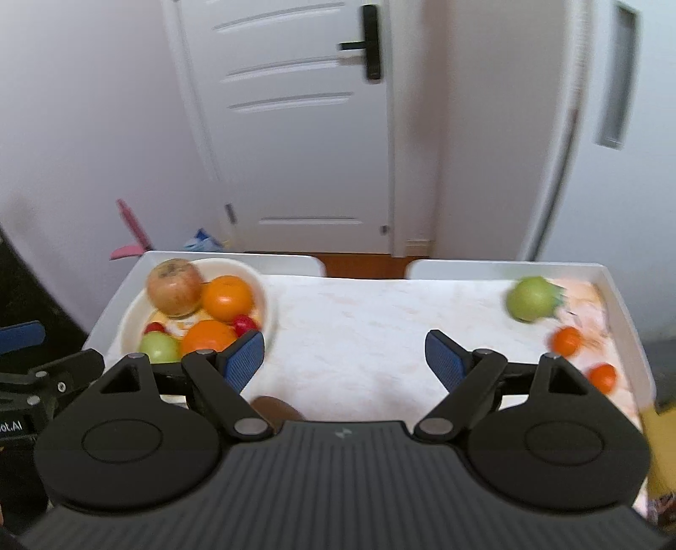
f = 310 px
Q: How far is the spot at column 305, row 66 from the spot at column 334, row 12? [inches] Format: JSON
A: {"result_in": 9.0}
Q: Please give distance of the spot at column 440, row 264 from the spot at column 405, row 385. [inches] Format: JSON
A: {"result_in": 5.7}
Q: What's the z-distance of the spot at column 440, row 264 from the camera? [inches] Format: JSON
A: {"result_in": 13.9}
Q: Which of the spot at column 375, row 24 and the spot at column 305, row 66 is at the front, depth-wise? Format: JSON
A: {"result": "spot at column 375, row 24"}
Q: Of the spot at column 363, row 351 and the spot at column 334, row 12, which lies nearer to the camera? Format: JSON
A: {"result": "spot at column 363, row 351"}
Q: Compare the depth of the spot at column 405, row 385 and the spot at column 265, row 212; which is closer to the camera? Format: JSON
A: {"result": "spot at column 405, row 385"}
